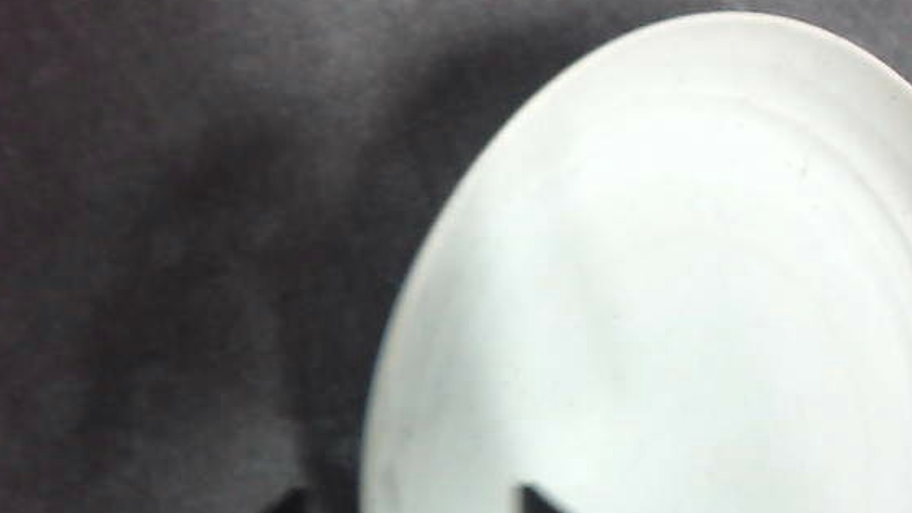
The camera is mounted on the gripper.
what's the in-plane offset to the white plate located at column 664, row 345 from the tool tip's line
Round it. Answer in a sentence.
To center the white plate located at column 664, row 345 on the tool axis, the gripper moves 6 cm to the right and 0 cm up.

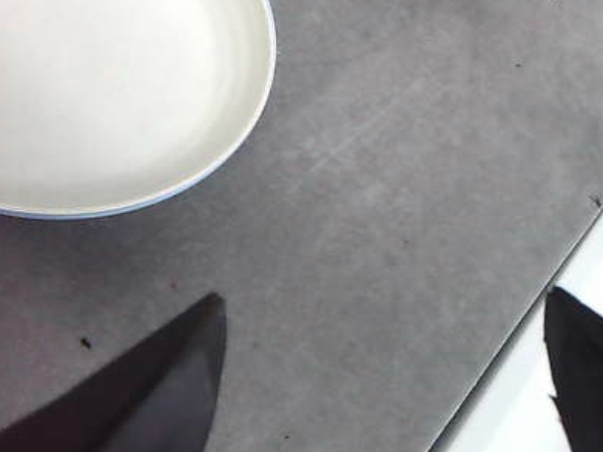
what's the in-plane offset to the white plate located at column 54, row 20 from the tool tip's line
Round it. Answer in a sentence.
To center the white plate located at column 54, row 20 on the tool axis, the gripper moves 16 cm to the left and 1 cm up.

